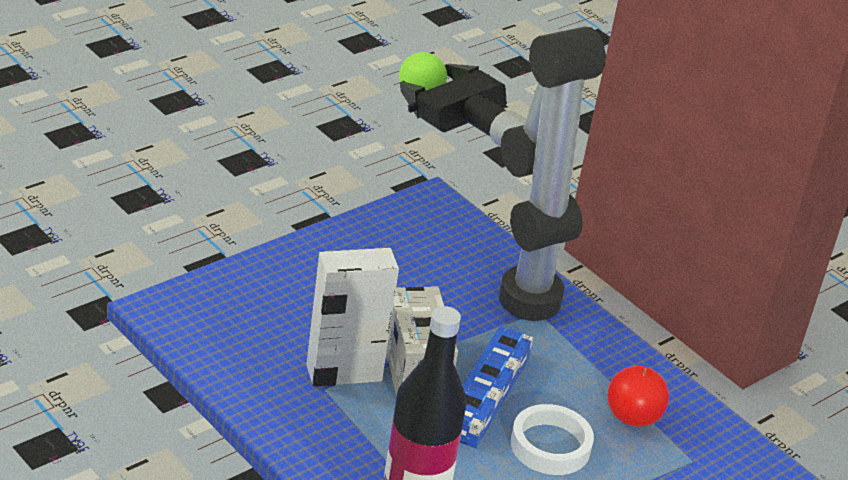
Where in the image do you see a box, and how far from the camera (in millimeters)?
(492, 381), 2235 millimeters

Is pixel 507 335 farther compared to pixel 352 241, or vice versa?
pixel 352 241

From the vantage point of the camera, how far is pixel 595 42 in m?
2.21

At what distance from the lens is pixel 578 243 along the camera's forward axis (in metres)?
3.92

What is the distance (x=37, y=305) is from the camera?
360.5 cm

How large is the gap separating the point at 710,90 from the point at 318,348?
4.899ft

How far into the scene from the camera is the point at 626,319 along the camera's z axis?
3803 mm

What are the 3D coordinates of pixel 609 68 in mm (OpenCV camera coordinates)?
(371, -343, 3670)

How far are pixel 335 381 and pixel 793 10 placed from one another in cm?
139.2

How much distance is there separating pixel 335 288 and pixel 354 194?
1.89 m

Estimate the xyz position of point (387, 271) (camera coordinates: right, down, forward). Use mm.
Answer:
(-43, 37, 2156)

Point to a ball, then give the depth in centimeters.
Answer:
(423, 70), 250.5 centimeters

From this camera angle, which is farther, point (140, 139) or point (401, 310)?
point (140, 139)

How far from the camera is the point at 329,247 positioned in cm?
246.9

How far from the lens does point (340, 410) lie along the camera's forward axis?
2.22 meters

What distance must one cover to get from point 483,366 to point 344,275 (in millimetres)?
230

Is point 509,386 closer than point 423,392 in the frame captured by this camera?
No

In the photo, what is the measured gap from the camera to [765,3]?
10.825ft

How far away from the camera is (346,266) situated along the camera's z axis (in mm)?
2148
